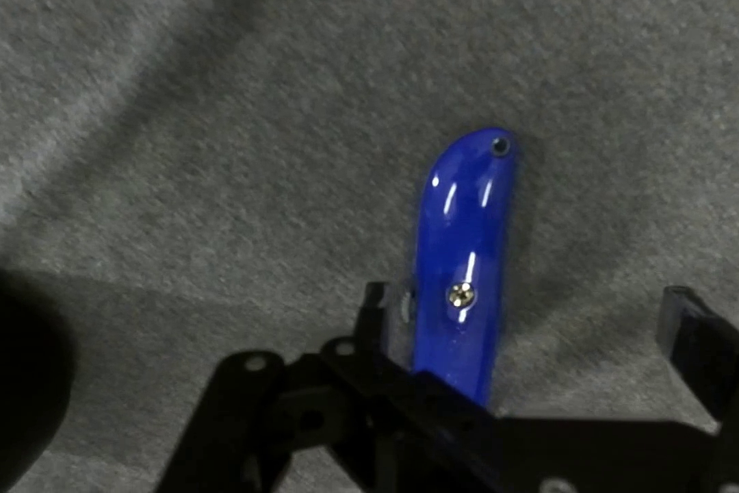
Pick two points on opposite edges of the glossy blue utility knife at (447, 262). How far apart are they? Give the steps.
Physical span ≈ 3.1 cm
Endpoints: (415, 259), (501, 267)
Apparent span = √((501 − 415)² + (267 − 259)²) = 86 px
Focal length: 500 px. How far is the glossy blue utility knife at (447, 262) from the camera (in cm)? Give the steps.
Distance = focal length × physical span / apparent span = 500 × 3.1 / 86 = 18.0 cm
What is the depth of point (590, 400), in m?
0.213
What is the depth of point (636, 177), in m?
0.181
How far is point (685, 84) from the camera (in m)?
0.171
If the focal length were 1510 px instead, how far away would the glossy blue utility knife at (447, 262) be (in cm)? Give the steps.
Distance = focal length × physical span / apparent span = 1510 × 3.1 / 86 = 54.4 cm
